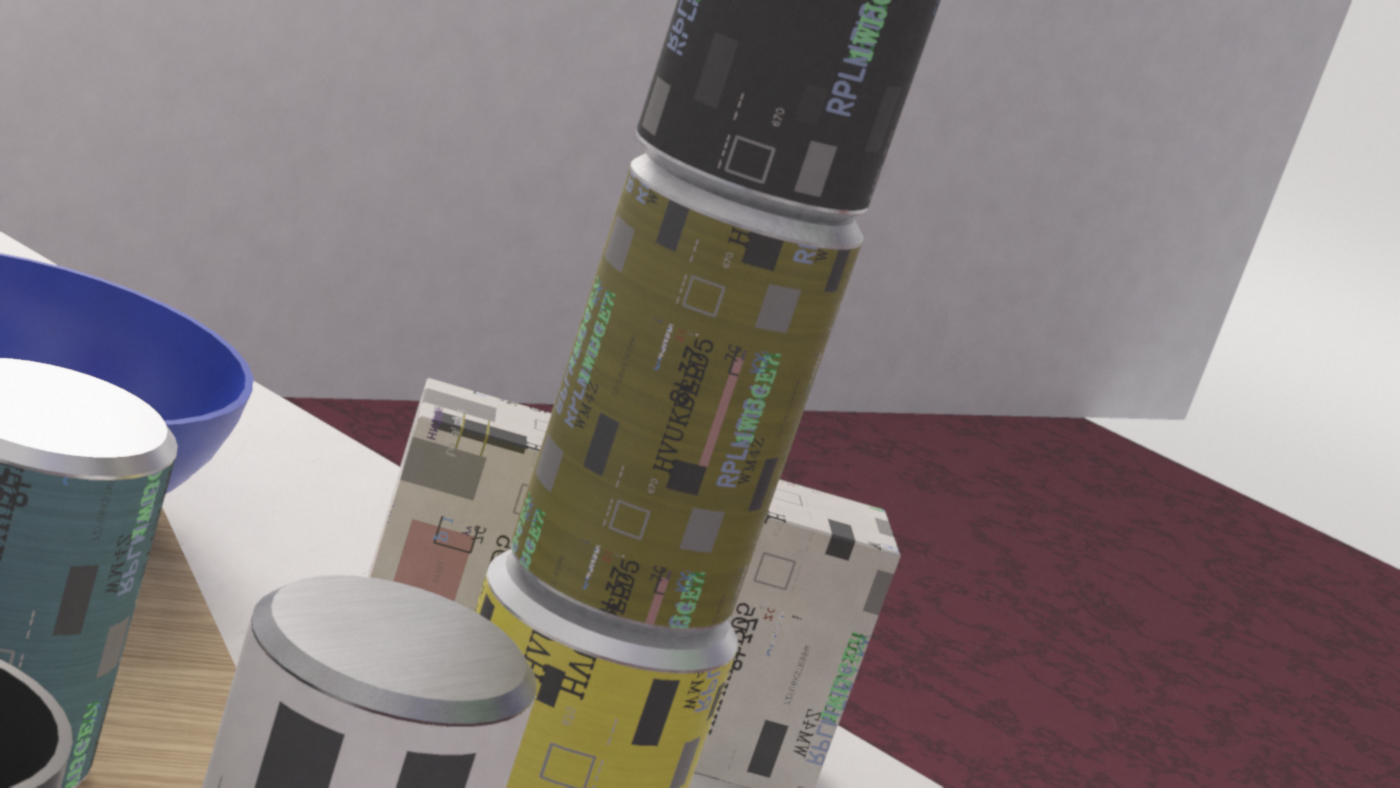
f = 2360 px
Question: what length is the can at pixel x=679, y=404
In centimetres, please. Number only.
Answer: 12.0

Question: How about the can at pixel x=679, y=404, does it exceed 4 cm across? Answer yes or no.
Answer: yes

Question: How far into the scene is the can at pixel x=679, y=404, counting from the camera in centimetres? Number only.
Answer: 62.0

